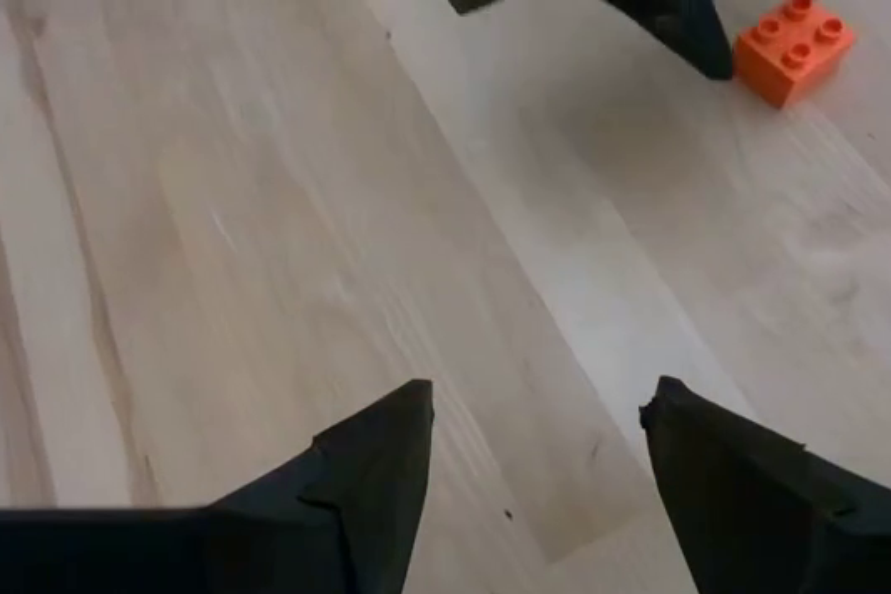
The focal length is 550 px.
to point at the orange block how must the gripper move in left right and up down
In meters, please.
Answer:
Right: 0.107 meters, then up: 0.075 meters
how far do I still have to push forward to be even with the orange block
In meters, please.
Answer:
0.139 meters
